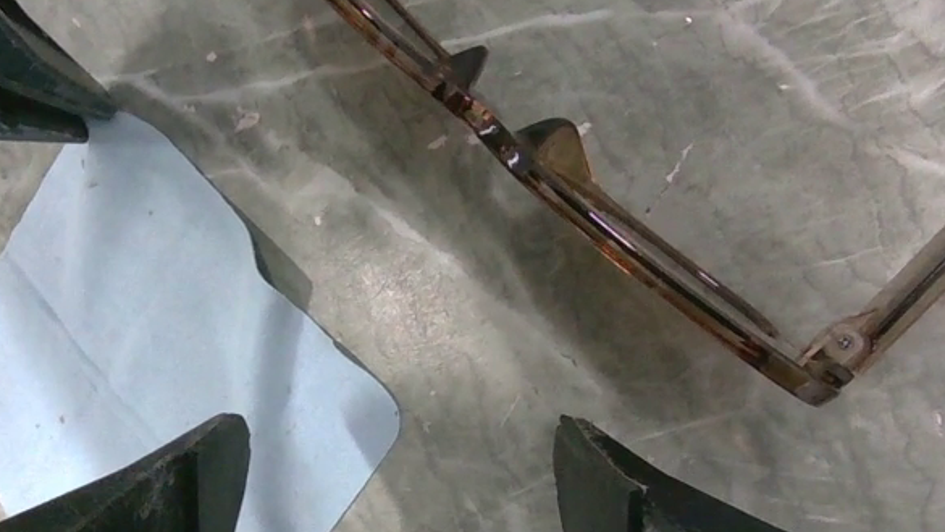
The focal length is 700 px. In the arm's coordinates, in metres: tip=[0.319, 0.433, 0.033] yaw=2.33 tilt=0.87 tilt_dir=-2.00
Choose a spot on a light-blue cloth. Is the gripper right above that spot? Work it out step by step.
Light-blue cloth: at (126, 335)
Spot straight below the gripper: (435, 417)
Gap right in the picture ≈ -0.095 m
Gap up in the picture ≈ 0.017 m
Picture right, in the arm's axes = (cos(yaw), sin(yaw)) = (cos(2.33), sin(2.33)) = (-0.688, 0.725)
Picture up, in the arm's axes = (-sin(yaw), cos(yaw)) = (-0.725, -0.688)
Move = gap right × picture right + gap up × picture up = -0.095 × (-0.688, 0.725) + 0.017 × (-0.725, -0.688) = (0.053, -0.081) m
New position = tip + move = (0.319, 0.433) + (0.053, -0.081) = (0.372, 0.352) m
Length of the move = √(0.053² + (-0.081)²) = 0.097 m
Lined up (within 0.02 m)? 0.097 ≥ 0.02, so no
